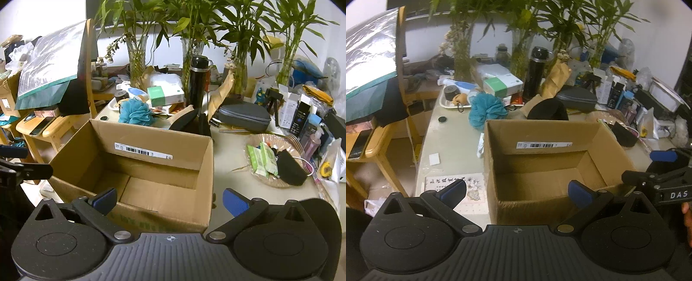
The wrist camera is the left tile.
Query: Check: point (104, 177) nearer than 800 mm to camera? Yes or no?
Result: yes
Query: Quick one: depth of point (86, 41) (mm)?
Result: Maybe 645 mm.
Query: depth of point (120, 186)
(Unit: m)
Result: Close to 0.387 m.
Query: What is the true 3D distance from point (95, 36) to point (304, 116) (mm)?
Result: About 1176 mm apart.
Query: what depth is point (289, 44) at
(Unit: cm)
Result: About 46.9 cm from the camera.
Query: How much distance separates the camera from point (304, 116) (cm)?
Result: 48.8 cm or so.
